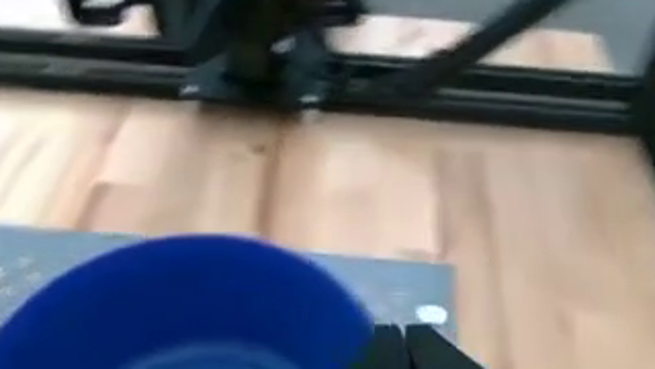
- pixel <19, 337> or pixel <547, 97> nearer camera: pixel <19, 337>
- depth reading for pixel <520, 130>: 624 mm
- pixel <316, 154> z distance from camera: 584 mm
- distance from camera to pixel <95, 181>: 548 mm
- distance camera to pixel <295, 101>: 613 mm
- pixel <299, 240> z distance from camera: 508 mm
